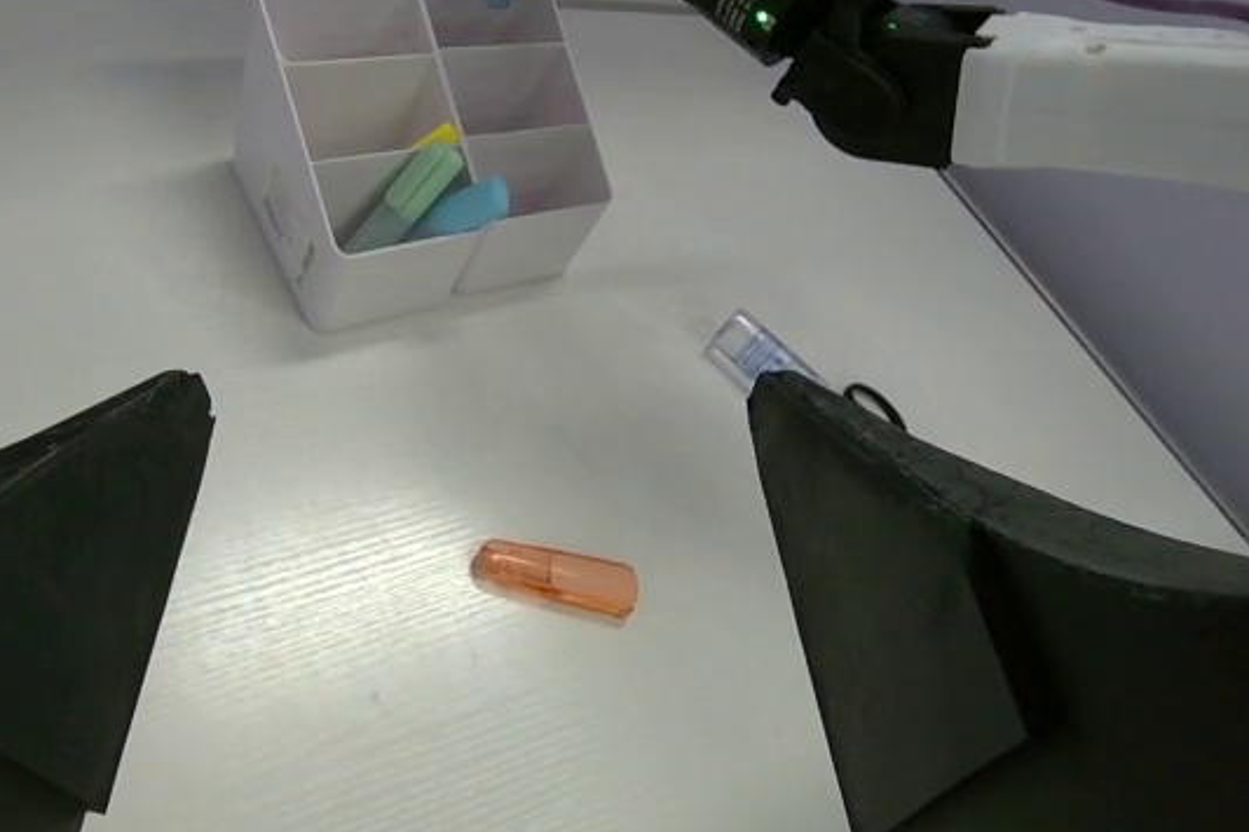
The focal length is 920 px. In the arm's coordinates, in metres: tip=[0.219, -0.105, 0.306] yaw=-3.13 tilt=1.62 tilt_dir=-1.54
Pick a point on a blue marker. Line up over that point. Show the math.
Blue marker: pixel (476, 205)
Where the gripper would land: (250, 808)
Error right in the picture ~ 0.059 m
Error up in the picture ~ 0.276 m
Picture right, in the arm's axes = (cos(yaw), sin(yaw)) = (cos(-3.13), sin(-3.13)) = (-1.000, -0.012)
Picture up, in the arm's axes = (-sin(yaw), cos(yaw)) = (0.012, -1.000)
Move = error right * picture right + error up * picture up = 0.059 * (-1.000, -0.012) + 0.276 * (0.012, -1.000) = (-0.056, -0.277) m
Goal = tip + move = (0.219, -0.105) + (-0.056, -0.277) = (0.163, -0.382) m
Length of the move = sqrt((-0.056)**2 + (-0.277)**2) = 0.283 m
Lined up already (within 0.02 m)? 0.283 >= 0.02, so no
